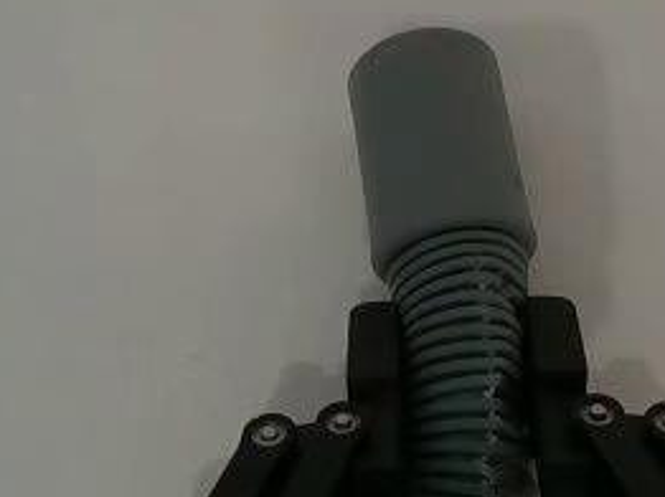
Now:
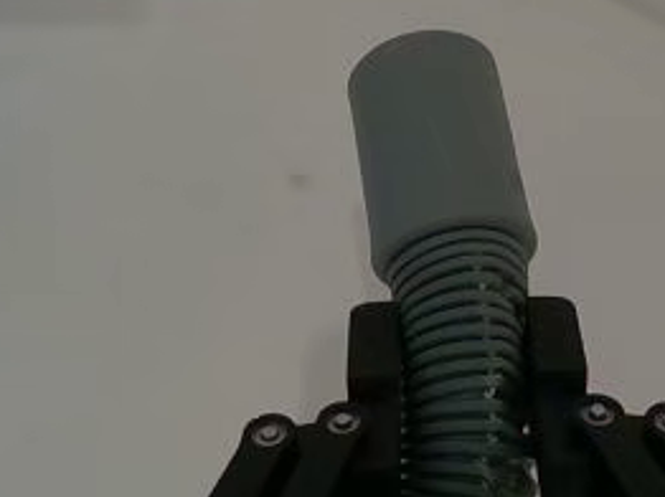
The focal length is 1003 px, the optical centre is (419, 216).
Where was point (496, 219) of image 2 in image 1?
moved
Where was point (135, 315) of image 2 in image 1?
out of view
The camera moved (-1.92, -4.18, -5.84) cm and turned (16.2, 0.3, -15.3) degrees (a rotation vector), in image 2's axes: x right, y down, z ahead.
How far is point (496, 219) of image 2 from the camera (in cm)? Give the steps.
Same point in image 1: it moved, so can't triangulate
Depth ≈ 17.6 cm
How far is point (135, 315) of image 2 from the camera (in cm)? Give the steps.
Same point in image 1: out of view, so can't triangulate
Depth ≈ 30.1 cm
